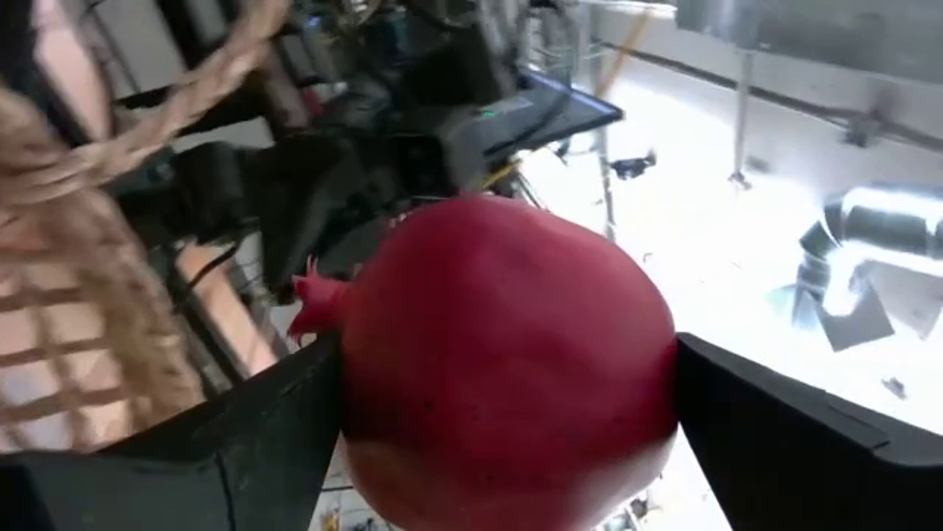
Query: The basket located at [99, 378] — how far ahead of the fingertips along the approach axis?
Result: Roughly 0.079 m
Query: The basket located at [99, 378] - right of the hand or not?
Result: No
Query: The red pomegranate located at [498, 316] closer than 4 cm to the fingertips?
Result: Yes
